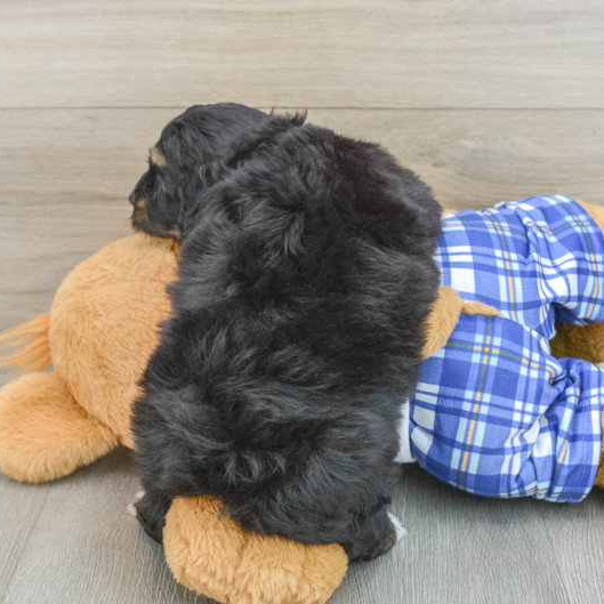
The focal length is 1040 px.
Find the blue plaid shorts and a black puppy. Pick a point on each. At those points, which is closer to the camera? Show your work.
Blue plaid shorts: pixel (509, 356), depth ≈ 57.2 cm
Black puppy: pixel (282, 323), depth ≈ 50.1 cm
Compare the depths: 50.1 < 57.2
Closer to the camera: black puppy
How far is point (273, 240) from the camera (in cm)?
50.6
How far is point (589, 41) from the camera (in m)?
0.66
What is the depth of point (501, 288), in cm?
59.2
